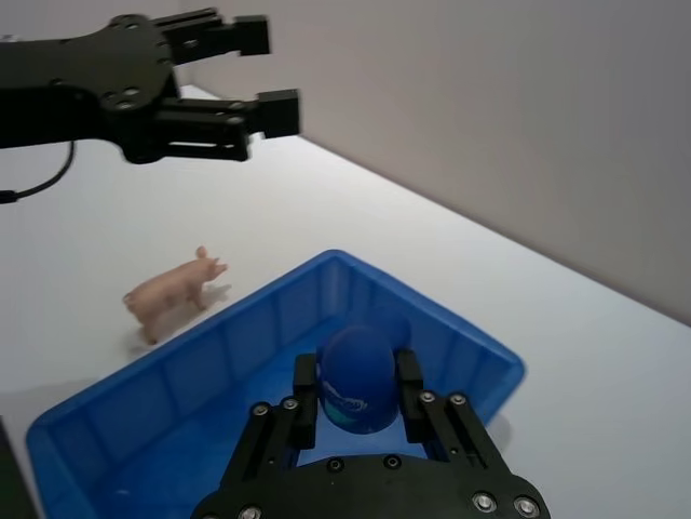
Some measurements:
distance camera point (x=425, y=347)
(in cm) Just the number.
32.1
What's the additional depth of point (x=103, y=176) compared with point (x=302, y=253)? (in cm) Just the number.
11.0
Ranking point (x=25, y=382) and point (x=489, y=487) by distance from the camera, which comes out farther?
point (x=25, y=382)
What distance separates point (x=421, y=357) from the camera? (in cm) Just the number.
32.9
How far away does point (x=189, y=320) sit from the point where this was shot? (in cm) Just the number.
38.4
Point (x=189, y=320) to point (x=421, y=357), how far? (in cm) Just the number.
20.9
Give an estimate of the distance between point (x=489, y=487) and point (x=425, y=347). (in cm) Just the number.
22.1
